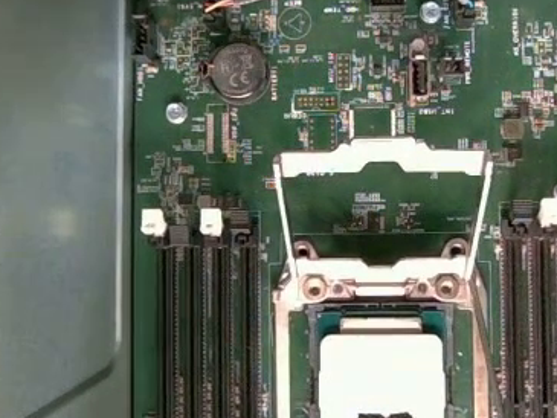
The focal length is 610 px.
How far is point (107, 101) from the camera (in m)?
0.210
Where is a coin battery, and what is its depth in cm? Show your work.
Pixel: (237, 73)
Edges: (238, 41), (238, 102)
Apparent size = 102 − 41 = 61 px
Actual size ≈ 2.2 cm
Distance from the camera = focal length × actual size ÷ apparent size = 610 × 2.2 ÷ 61 = 22.0 cm
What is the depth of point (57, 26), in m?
0.176
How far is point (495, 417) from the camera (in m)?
0.214
